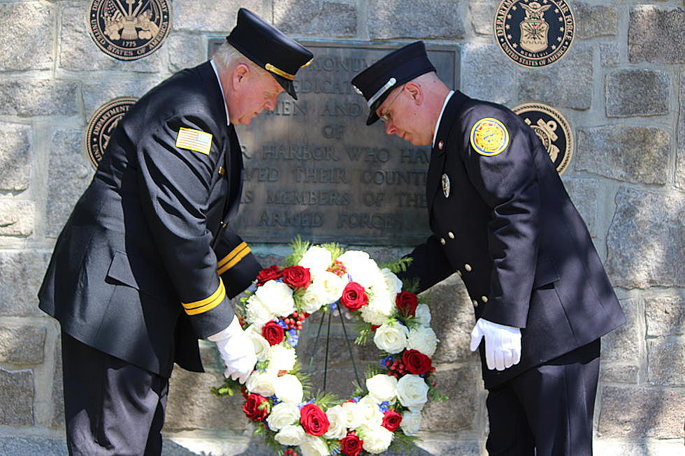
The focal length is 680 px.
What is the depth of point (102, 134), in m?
3.580
